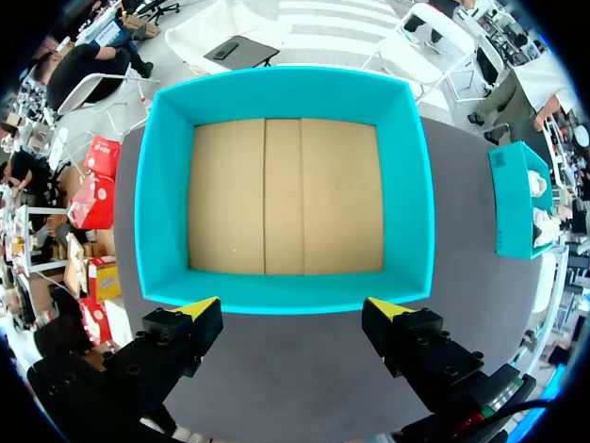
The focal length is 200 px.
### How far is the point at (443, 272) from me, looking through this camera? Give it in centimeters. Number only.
34.1

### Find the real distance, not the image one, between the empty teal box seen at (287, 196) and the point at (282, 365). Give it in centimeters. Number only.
33.8

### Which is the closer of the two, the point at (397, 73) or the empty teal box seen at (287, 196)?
empty teal box seen at (287, 196)

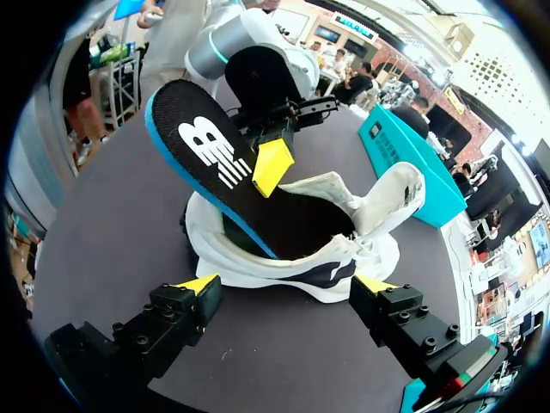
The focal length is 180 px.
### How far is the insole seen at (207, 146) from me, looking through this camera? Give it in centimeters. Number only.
8.4

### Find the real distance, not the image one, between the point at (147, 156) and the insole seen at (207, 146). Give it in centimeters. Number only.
25.2

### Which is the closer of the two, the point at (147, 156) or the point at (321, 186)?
point at (321, 186)

